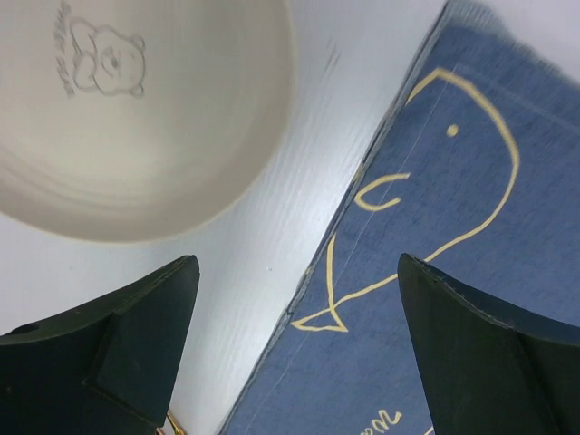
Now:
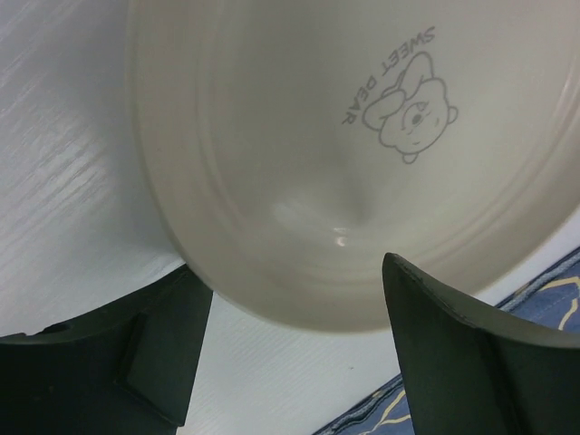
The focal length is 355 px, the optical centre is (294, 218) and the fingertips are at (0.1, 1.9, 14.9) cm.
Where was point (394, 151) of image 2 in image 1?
[122, 94]
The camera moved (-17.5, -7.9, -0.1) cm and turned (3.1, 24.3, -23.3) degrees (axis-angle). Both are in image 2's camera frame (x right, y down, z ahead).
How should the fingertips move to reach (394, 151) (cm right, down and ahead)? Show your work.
Match in image 1: (122, 94)
Lens distortion: small
Corrected for the turn = (122, 94) rotated by (-3.1, -24.3, 23.3) degrees = (-21, -33)
Parallax in x = -21 − 394 = -415 px
Pixels from centre = -21 − 294 = -315 px
Depth = (focal length × move right − pixels from centre × move ahead) / parallax = (355 × (-17.5) − (-315) × (-0.1)) / (-415) = (-6212.5 − 31.5) / (-415) = -6244 / (-415) = 15.0 cm
Right of the camera = (x − centre x) × depth / focal length = (394 − 294) × 15.0 / 355 = 4.2 cm
Down from the camera = (y − centre y) × depth / focal length = (151 − 218) × 15.0 / 355 = -2.8 cm
From the fingertips = (right, down, depth) − fingertips = (4.2, -2.8, 15.0) − (0.1, 1.9, 14.9) = (4.1, -4.7, 0.1) cm
Is that point where the fingertips would close? no
